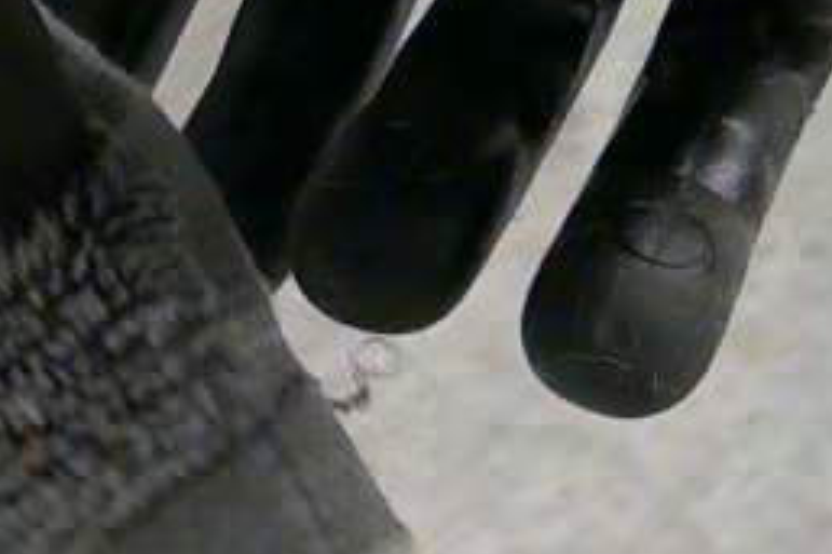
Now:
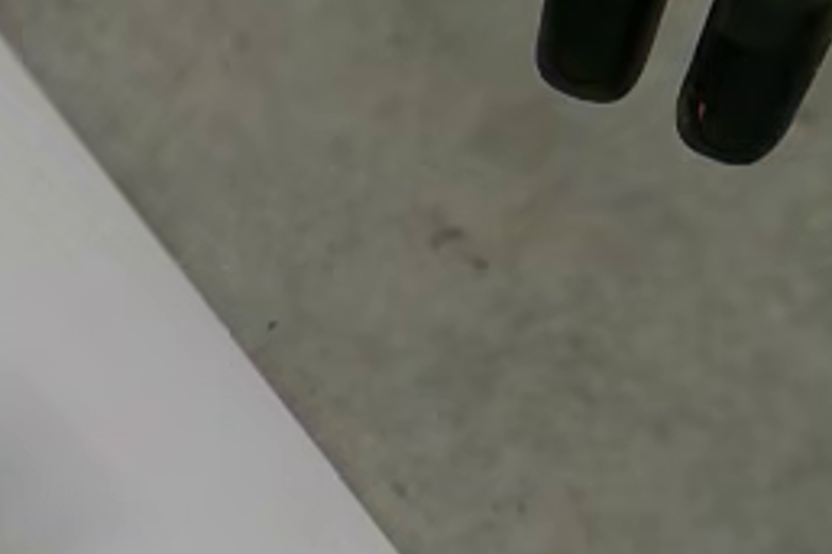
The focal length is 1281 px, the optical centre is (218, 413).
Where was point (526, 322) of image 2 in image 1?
out of view
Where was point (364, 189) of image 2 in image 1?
out of view
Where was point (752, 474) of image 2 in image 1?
out of view
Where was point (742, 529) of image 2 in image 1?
out of view
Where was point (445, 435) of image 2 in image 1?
out of view
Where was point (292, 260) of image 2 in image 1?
out of view
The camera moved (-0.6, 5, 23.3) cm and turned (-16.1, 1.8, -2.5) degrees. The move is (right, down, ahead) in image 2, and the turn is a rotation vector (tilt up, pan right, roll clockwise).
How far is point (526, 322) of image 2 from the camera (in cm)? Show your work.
In image 1: out of view, so can't triangulate
Estimated depth: about 55.2 cm
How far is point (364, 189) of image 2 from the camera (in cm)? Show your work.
In image 1: out of view, so can't triangulate
Estimated depth: about 55.2 cm
